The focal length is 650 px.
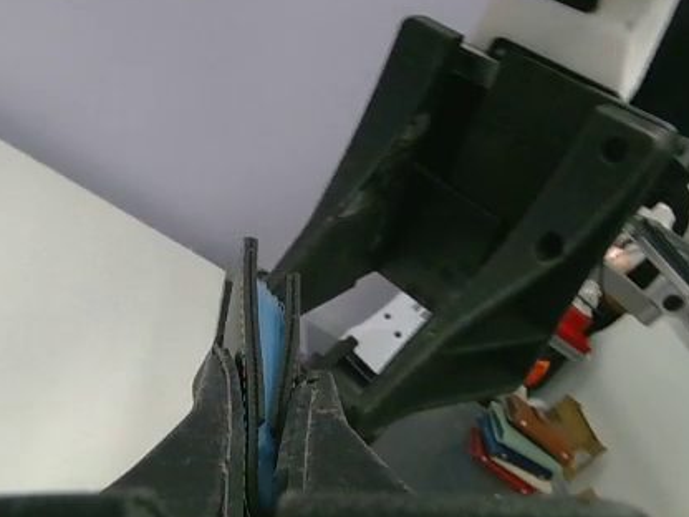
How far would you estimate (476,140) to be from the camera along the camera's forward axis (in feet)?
0.76

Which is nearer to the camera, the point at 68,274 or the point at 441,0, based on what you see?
the point at 68,274

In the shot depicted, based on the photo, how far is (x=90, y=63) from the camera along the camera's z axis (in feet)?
2.30

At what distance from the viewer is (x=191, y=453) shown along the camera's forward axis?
0.297 ft

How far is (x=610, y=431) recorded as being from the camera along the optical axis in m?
2.62

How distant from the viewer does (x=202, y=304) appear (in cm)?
73.1

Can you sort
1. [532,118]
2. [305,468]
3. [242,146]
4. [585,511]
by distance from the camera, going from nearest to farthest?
[585,511] < [305,468] < [532,118] < [242,146]

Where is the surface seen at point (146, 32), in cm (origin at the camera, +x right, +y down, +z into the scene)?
(-20.9, -23.8, 69.0)

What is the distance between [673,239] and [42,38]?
0.71 m

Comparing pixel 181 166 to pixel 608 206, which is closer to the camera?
pixel 608 206

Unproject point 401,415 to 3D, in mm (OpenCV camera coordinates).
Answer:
(17, 48, 198)

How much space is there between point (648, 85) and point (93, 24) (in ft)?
1.96

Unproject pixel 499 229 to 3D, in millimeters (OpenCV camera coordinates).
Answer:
(55, -10, 233)

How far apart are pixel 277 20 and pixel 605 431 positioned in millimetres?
2432

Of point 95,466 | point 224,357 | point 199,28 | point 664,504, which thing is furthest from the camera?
point 664,504

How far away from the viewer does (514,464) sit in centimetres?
87.3

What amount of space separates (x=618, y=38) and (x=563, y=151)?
36mm

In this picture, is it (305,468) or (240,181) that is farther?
(240,181)

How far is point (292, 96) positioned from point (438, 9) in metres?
0.18

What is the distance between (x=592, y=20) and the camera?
21.0 cm

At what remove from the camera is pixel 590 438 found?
2623 millimetres

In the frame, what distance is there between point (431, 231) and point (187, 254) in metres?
0.58

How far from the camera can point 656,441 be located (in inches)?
96.70
